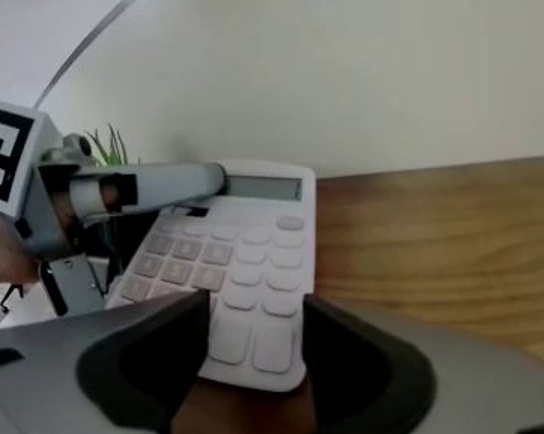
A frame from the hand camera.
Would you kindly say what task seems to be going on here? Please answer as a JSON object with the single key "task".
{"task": "using or handling a calculator on a wooden surface"}
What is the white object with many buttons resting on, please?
It is resting on a brown wooden surface.
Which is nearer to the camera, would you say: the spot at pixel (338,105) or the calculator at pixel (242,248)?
calculator at pixel (242,248)
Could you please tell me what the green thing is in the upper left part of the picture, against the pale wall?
Green plant leaves
